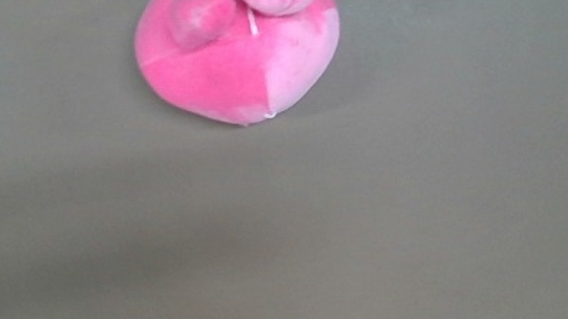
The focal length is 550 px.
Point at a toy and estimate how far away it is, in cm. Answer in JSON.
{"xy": [238, 33], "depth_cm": 42.9}
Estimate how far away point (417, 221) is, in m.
0.613
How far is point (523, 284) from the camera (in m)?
0.628
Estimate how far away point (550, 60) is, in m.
0.580
